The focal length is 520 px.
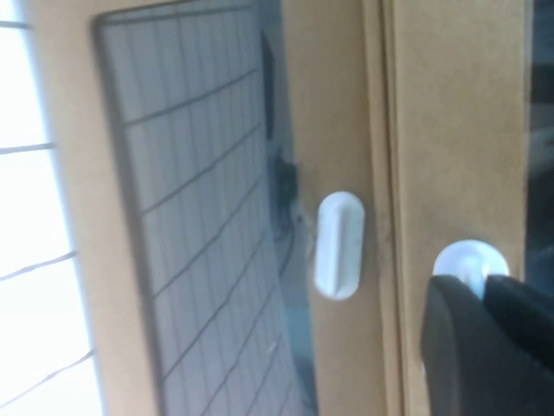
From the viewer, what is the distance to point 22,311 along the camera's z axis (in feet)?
0.753
